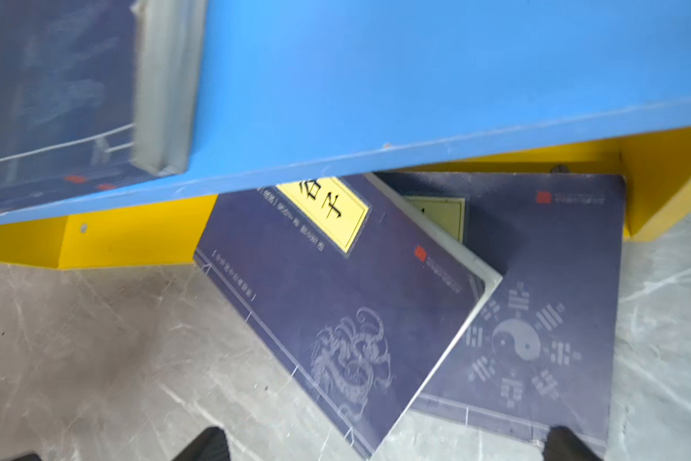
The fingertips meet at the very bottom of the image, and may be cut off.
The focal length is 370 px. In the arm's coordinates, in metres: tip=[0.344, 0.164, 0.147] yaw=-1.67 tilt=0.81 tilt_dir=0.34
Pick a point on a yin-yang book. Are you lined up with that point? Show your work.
Yin-yang book: pixel (550, 279)
Spot straight below the gripper: (470, 385)
Error right in the image ≈ 0.044 m
Error up in the image ≈ 0.051 m
Image right, in the arm's axes = (cos(yaw), sin(yaw)) = (cos(-1.67), sin(-1.67)) = (-0.099, -0.995)
Image up, in the arm's axes = (-sin(yaw), cos(yaw)) = (0.995, -0.099)
Move = error right · image right + error up · image up = 0.044 · (-0.099, -0.995) + 0.051 · (0.995, -0.099) = (0.046, -0.049) m
New position = tip + move = (0.344, 0.164) + (0.046, -0.049) = (0.390, 0.115) m
Distance to move = √(0.046² + (-0.049)²) = 0.067 m
Lined up (within 0.02 m)? 0.067 ≥ 0.02, so no
